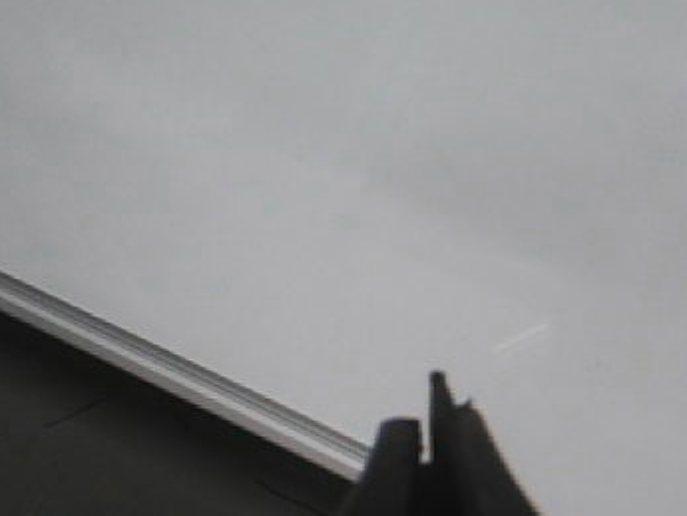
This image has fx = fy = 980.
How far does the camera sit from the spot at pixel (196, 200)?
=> About 0.400 metres.
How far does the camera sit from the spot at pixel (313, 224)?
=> About 0.380 metres.
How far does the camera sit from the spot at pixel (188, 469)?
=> About 1.145 metres.
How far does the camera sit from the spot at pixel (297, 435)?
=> About 0.419 metres.
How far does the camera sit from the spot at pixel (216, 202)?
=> About 0.396 metres.
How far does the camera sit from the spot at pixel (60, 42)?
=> About 0.399 metres.
